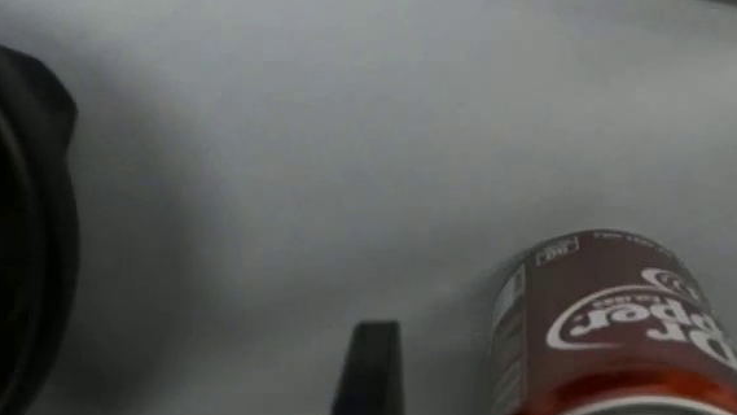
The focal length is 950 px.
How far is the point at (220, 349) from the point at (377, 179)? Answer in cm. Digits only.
6.5
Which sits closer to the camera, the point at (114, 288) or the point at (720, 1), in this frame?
point at (720, 1)
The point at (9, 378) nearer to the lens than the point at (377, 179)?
Yes
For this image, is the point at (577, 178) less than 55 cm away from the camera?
Yes
